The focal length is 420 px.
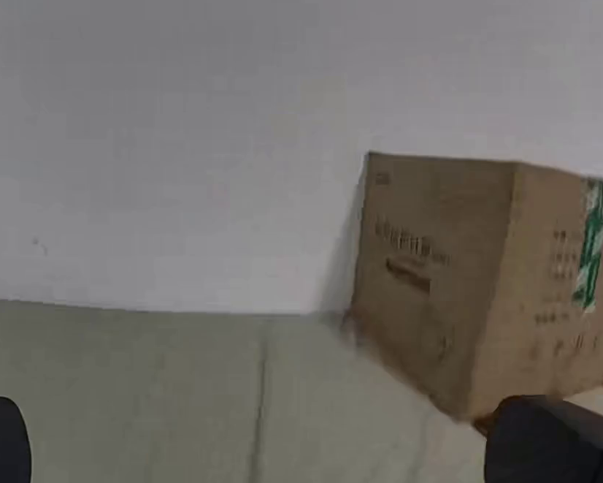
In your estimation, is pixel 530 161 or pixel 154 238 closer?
pixel 154 238

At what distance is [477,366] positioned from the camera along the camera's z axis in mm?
718

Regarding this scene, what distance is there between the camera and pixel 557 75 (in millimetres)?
1354

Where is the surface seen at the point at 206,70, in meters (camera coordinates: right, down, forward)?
(-0.247, -0.457, 1.024)

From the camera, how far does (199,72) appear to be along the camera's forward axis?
1.020 m

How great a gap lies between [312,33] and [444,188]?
1.941 feet

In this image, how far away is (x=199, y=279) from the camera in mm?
1141

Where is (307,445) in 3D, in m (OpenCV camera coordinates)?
(0.017, 0.334, 0.633)

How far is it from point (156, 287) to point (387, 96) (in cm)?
87.7

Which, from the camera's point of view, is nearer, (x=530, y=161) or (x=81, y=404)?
(x=81, y=404)

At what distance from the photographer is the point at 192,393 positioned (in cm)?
73.7

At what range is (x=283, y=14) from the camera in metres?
1.045

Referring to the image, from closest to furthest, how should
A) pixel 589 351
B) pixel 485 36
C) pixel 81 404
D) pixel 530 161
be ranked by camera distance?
pixel 81 404, pixel 589 351, pixel 485 36, pixel 530 161

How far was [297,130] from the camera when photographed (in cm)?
113.5

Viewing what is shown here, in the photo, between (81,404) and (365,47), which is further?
(365,47)

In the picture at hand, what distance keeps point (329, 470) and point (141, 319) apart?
0.672 m

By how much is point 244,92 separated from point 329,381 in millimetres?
764

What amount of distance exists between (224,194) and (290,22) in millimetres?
523

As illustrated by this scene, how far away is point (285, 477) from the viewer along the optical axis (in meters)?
0.552

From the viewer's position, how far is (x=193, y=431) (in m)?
0.626

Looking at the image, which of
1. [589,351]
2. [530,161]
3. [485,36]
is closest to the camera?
[589,351]

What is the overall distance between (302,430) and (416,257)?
0.474 meters

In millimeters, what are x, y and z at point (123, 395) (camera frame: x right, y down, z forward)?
(-318, 289, 681)
